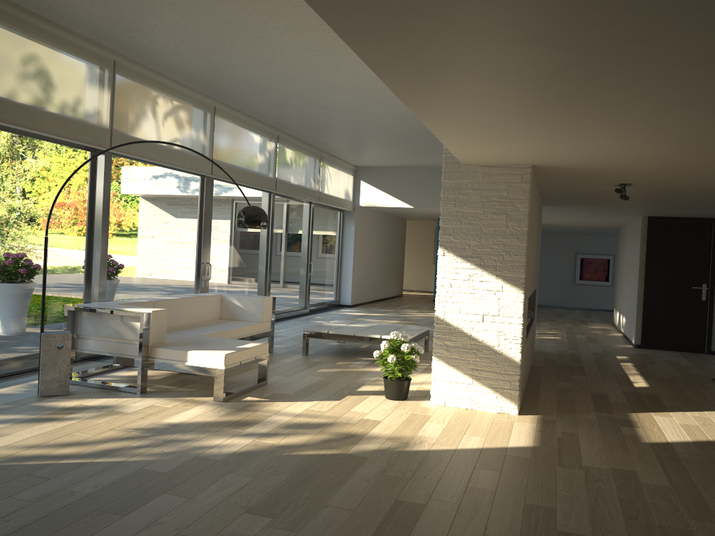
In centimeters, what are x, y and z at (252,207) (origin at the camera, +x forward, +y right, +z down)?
(533, -90, -45)

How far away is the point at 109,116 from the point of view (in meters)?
6.07

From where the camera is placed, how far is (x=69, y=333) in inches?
186

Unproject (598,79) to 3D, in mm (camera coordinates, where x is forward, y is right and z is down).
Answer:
(2495, 972, -729)

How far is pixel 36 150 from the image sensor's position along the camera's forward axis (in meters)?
5.45

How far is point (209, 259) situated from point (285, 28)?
364 centimetres

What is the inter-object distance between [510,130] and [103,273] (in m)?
4.36

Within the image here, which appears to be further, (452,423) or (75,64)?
(75,64)

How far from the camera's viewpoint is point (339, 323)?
25.4 ft

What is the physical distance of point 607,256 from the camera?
52.5 feet

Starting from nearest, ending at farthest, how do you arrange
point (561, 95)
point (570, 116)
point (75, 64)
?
point (561, 95) → point (570, 116) → point (75, 64)

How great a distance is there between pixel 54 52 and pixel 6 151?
3.20ft

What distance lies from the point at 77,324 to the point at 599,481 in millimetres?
4124

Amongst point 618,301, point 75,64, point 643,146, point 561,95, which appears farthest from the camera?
point 618,301

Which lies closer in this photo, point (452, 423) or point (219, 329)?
point (452, 423)

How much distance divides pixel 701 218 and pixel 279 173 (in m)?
6.28

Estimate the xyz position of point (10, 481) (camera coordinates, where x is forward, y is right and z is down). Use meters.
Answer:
(3.02, -1.69, 1.08)

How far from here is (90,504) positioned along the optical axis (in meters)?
2.81

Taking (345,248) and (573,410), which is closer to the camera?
(573,410)

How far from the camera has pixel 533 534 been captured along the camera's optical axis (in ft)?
8.99

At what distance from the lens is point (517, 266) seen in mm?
4821

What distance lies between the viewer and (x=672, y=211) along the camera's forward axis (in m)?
8.08

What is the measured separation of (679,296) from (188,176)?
7.06 metres
